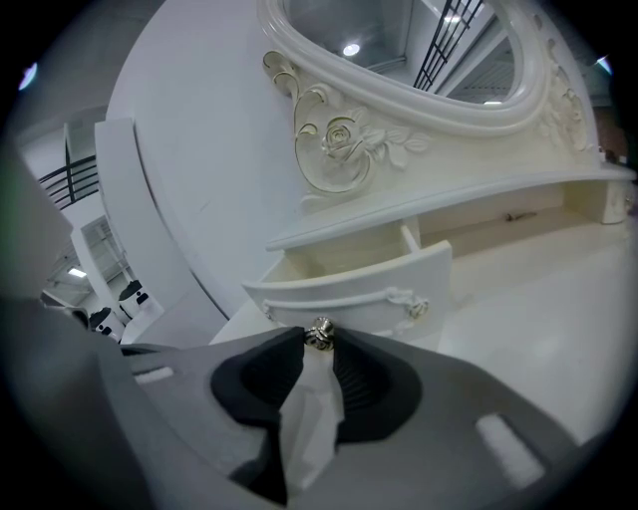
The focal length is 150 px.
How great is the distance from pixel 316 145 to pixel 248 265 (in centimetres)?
41.4

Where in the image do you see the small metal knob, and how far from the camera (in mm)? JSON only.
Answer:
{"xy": [319, 335], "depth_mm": 104}

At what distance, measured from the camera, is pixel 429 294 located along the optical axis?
3.31 inches

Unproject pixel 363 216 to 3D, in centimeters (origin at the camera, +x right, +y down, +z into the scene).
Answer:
(3.8, -3.3, 12.6)

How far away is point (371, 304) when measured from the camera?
0.097m

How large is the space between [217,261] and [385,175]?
2.076 ft

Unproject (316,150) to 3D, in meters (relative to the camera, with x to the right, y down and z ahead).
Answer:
(-0.006, -0.174, 0.221)

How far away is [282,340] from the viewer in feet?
0.271

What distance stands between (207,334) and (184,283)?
332 mm

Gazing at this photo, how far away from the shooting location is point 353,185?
22.9 cm

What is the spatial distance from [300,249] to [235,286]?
548mm

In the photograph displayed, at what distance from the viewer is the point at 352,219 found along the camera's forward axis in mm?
130

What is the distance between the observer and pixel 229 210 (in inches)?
15.52

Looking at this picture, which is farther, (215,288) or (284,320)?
(215,288)

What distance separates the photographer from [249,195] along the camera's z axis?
349mm

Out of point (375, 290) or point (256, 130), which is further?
point (256, 130)

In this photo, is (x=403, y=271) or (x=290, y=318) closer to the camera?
(x=403, y=271)

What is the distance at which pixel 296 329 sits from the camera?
10.1 centimetres
